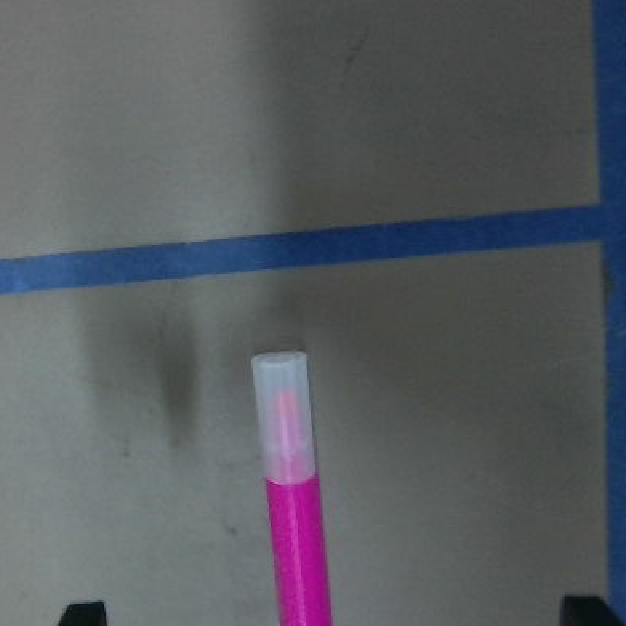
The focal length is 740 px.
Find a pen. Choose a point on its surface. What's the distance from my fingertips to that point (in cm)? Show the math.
Where the fingertips would meet: pixel (329, 616), depth ≈ 16.0 cm
Pen: pixel (298, 604), depth ≈ 22.1 cm
Forward = object depth - fingertip depth = 22.1 - 16.0 = 6.1 cm
Right of the fingertips ≈ -0.4 cm
Down from the fingertips ≈ 1.8 cm
Straight-line distance = √(forward² + right² + down²) = √(6.1² + (-0.4)² + 1.8²) = 6.4 cm
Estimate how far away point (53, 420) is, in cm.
22.1
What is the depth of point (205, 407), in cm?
22.0
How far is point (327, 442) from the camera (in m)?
0.221
